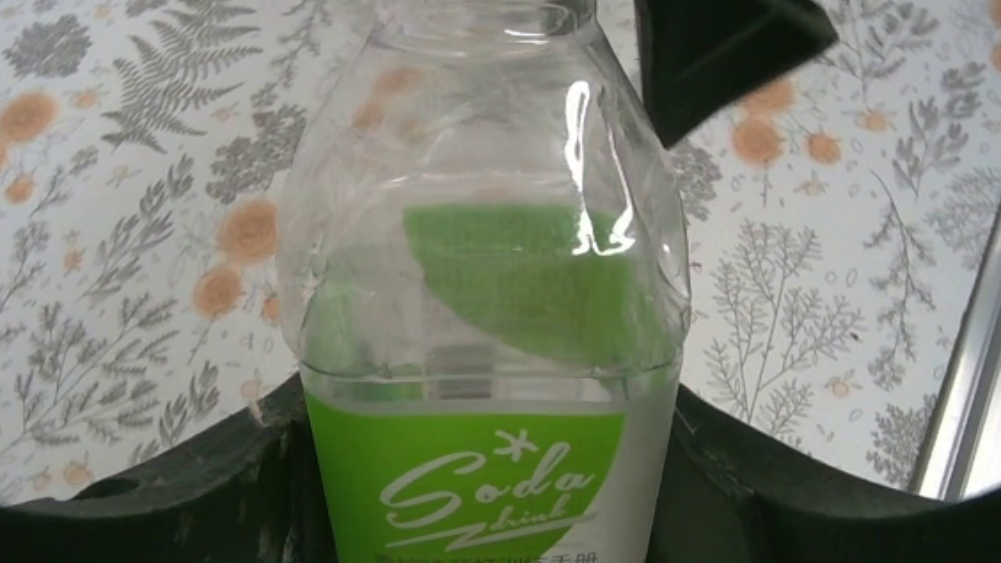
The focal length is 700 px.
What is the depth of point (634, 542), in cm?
10.2
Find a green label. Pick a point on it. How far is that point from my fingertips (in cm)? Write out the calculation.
Where the fingertips would meet: at (490, 359), depth ≈ 14.9 cm
Green label: at (446, 501), depth ≈ 9.1 cm
Forward = object depth - fingertip depth = 9.1 - 14.9 = -5.8 cm
Right of the fingertips ≈ -0.6 cm
Down from the fingertips ≈ 1.1 cm
Distance = sqrt(forward^2 + right^2 + down^2) = sqrt((-5.8)^2 + (-0.6)^2 + 1.1^2) = 5.9 cm
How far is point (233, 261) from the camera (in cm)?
41.2
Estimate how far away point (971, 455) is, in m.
0.340
